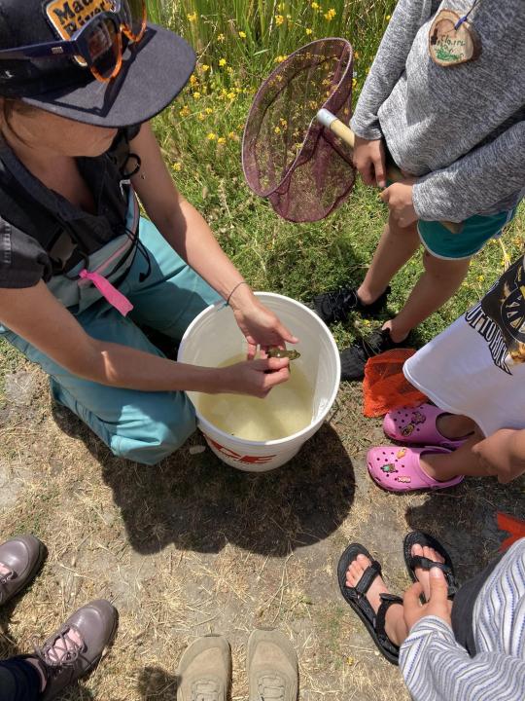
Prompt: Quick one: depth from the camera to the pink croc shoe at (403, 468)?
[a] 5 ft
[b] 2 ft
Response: [a]

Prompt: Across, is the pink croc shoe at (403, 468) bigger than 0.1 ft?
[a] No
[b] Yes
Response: [b]

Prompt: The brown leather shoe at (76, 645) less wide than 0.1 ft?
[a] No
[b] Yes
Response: [a]

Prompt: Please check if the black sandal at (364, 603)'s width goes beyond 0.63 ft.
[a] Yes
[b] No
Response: [b]

